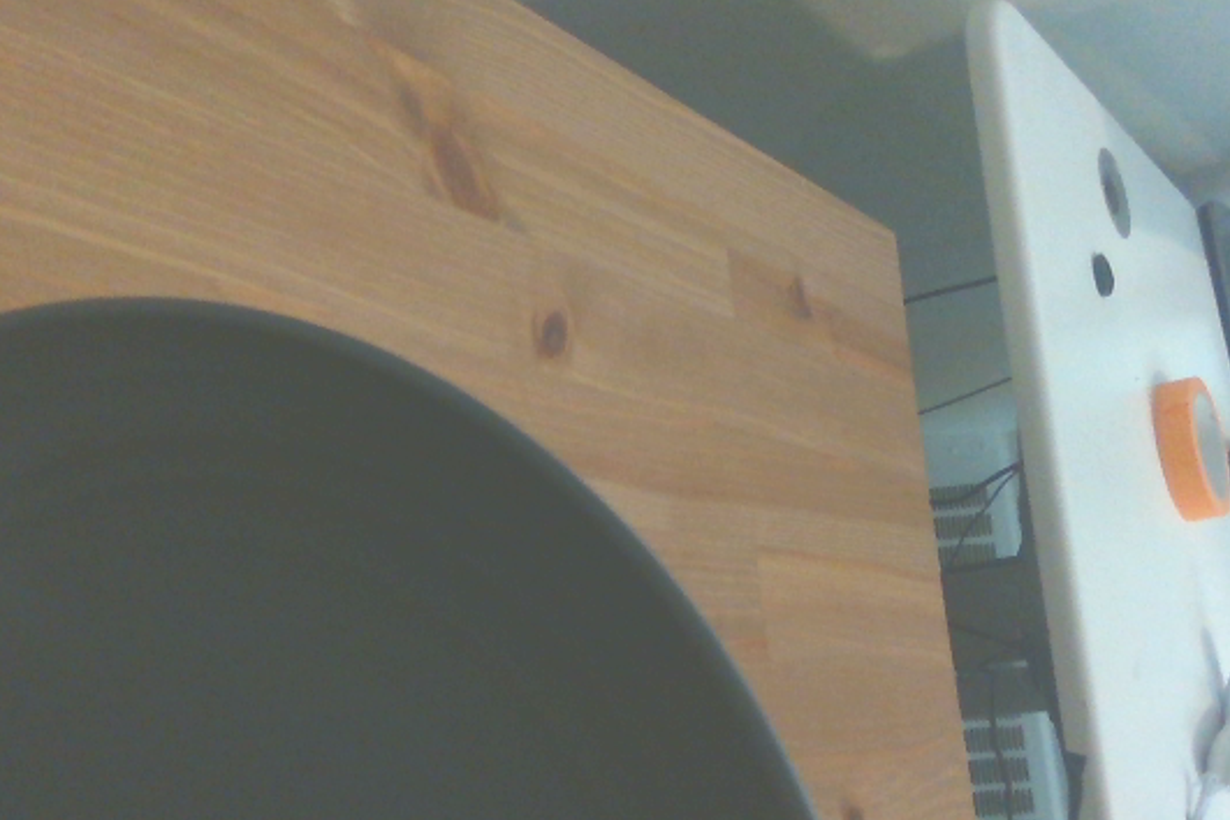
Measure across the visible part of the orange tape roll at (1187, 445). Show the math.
Physical size ≈ 8.7 cm
Opposite edges: (1176, 381), (1210, 516)
Apparent size = √((1210 - 1176)² + (516 - 381)²) = 139 px
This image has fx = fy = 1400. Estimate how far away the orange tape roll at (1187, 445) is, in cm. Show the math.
Depth = focal length · physical size / apparent size = 1400 · 8.7 / 139 = 87.6 cm
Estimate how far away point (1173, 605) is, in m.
0.832
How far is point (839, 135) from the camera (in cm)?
100.8
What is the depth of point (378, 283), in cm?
38.9
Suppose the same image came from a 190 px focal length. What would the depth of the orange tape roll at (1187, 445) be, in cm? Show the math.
Depth = focal length · physical size / apparent size = 190 · 8.7 / 139 = 11.9 cm
